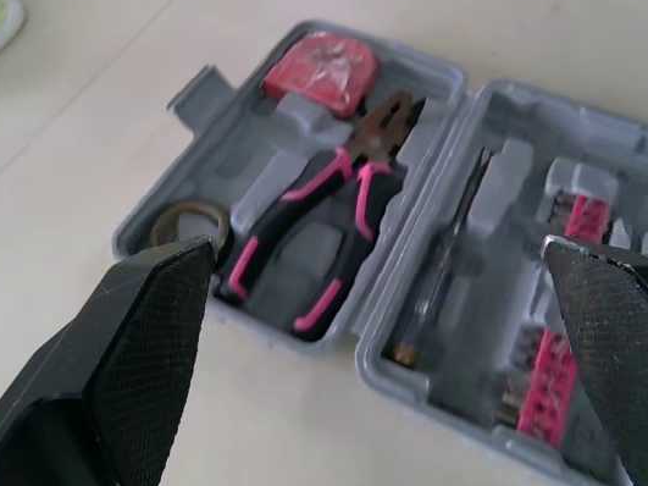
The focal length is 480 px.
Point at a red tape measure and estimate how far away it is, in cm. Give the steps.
Pixel: (321, 67)
Edges: (281, 58), (371, 85)
Apparent span = √((371 − 281)² + (85 − 58)²) = 94 px
True span ≈ 5.8 cm
Depth = focal length × true span ÷ apparent span = 480 × 5.8 ÷ 94 = 29.6 cm
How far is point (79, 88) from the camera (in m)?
0.31
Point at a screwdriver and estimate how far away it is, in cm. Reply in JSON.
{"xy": [452, 244], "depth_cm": 23.8}
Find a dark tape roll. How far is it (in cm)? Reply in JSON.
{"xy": [190, 224], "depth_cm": 24.6}
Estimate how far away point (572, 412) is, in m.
0.20
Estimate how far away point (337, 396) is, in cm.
20.9
